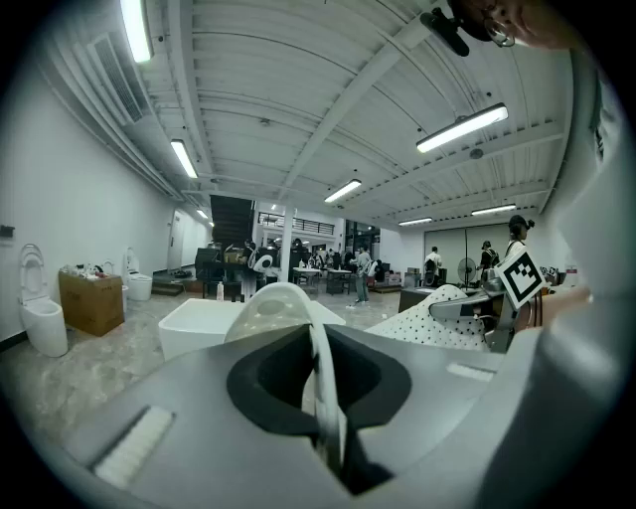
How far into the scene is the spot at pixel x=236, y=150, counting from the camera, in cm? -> 222.9
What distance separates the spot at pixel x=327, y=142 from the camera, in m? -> 2.077
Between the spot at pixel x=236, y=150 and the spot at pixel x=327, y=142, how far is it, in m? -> 1.640
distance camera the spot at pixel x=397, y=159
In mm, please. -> 2223
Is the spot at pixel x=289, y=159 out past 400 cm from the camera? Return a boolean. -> False
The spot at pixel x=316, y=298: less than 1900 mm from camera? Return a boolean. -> False
